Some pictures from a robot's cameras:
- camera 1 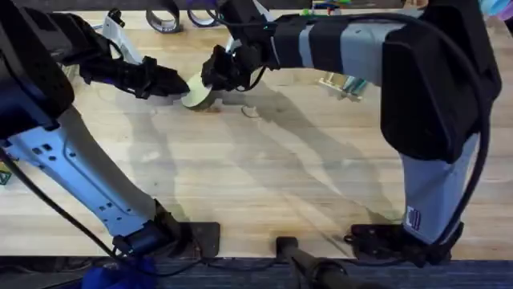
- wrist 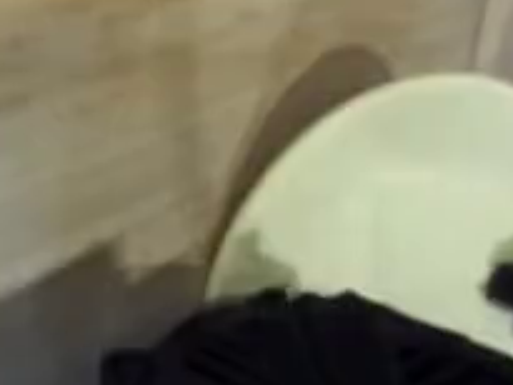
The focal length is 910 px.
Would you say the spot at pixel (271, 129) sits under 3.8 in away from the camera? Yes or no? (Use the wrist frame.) No
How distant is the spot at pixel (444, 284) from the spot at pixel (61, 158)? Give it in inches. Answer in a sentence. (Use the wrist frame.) Going straight from the spot at pixel (61, 158) to the spot at pixel (444, 284) covers 4.6 in.
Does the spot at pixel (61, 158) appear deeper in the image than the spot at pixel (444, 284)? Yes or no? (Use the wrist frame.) No
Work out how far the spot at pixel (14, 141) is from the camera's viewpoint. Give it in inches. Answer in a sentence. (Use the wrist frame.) The depth at the spot at pixel (14, 141) is 5.5 in.
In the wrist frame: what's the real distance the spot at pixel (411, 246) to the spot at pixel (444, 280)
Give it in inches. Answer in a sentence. The vector from the spot at pixel (411, 246) to the spot at pixel (444, 280) has a length of 0.5 in.
